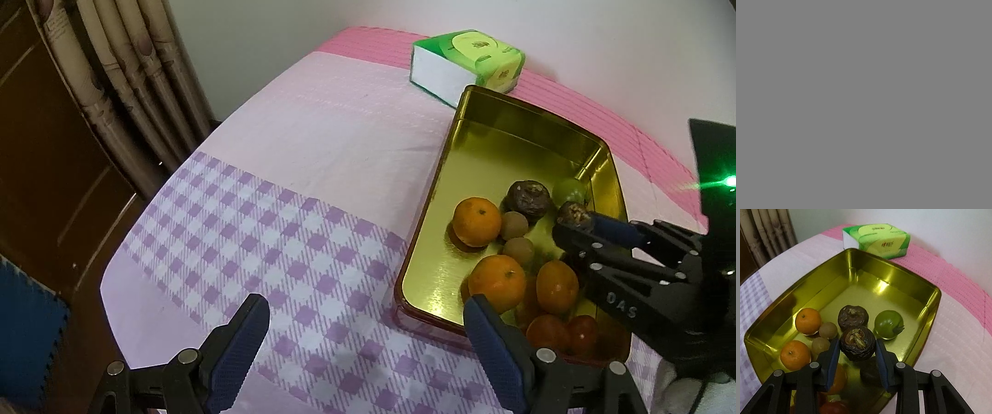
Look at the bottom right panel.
i need the depth for the glossy green fruit at 888,324
A) 9.4 cm
B) 6.1 cm
C) 21.9 cm
D) 14.3 cm
D
Looking at this photo, is the surface at 871,242 farther from the camera than the surface at 816,226?
A) Yes
B) No
B
how far away is the green cardboard tissue box at 875,240 from the camera in this shot
A) 4.8 cm
B) 10.0 cm
C) 21.0 cm
C
Could you estimate how far the surface at 900,378 is from the camera?
A) 14.6 cm
B) 7.0 cm
B
